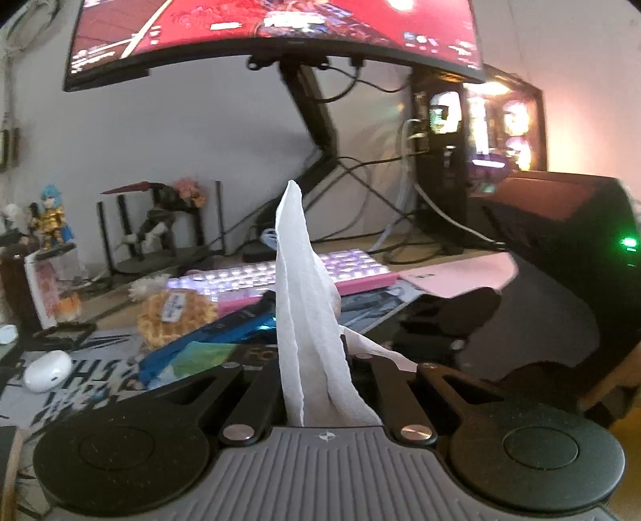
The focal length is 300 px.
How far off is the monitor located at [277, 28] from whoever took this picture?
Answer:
roughly 0.263 m
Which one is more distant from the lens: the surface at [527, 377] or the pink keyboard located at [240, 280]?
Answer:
the pink keyboard located at [240, 280]
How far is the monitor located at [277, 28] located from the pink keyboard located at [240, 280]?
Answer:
roughly 0.330 m
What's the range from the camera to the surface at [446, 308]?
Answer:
roughly 0.184 m
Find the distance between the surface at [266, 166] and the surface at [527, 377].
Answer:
roughly 0.625 m
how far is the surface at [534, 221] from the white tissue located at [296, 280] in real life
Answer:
roughly 0.089 m
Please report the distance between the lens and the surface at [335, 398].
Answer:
roughly 0.073 m
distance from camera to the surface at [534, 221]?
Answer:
roughly 0.091 m
